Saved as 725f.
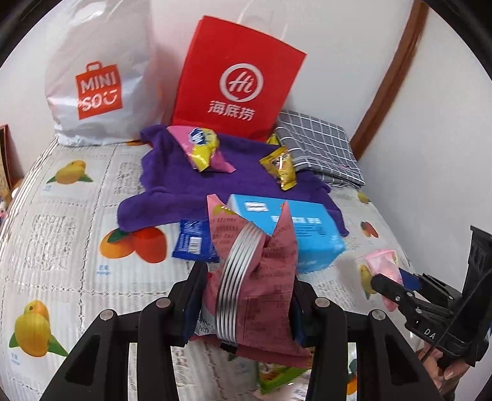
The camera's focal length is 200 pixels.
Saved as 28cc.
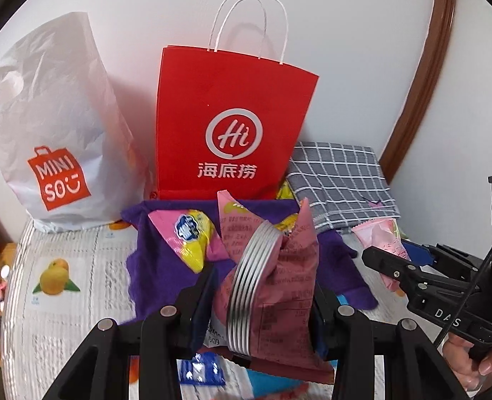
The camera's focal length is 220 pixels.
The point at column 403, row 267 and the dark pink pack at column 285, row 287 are 117 mm apart.
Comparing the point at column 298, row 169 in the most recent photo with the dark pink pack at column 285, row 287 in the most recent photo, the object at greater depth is the point at column 298, row 169 in the most recent photo.
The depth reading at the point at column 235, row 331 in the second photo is 72 mm.
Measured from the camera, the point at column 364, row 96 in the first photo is 575 mm away.
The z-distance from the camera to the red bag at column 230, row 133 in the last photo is 307 mm.
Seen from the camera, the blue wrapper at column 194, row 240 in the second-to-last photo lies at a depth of 216 mm.
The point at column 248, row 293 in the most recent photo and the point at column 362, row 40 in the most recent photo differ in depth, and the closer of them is the point at column 248, row 293 in the most recent photo.
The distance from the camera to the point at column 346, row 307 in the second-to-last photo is 230 mm.
